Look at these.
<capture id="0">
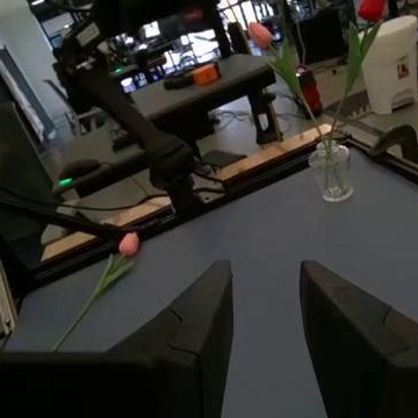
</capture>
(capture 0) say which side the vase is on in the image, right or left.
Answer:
right
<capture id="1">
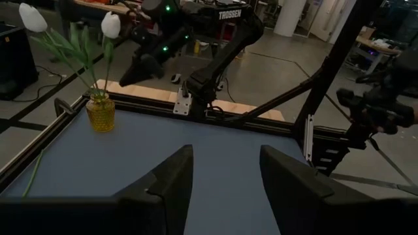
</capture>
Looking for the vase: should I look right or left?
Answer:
left
